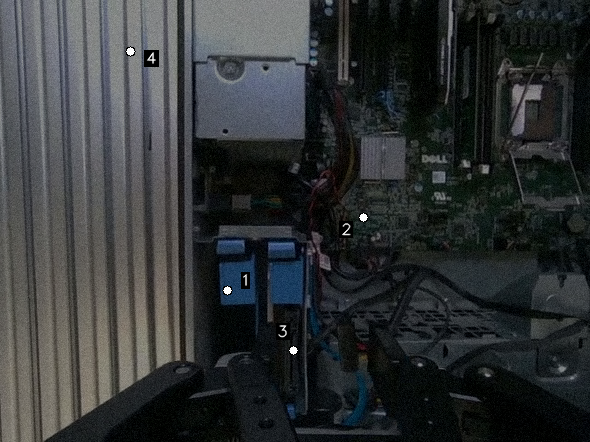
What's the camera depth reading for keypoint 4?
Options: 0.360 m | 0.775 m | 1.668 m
0.360 m
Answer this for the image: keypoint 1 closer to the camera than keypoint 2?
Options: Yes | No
Yes
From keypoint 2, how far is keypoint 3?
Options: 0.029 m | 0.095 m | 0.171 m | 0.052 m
0.171 m
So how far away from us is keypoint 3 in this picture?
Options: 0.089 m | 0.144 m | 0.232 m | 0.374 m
0.232 m
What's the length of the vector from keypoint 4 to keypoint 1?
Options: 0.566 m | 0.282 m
0.282 m
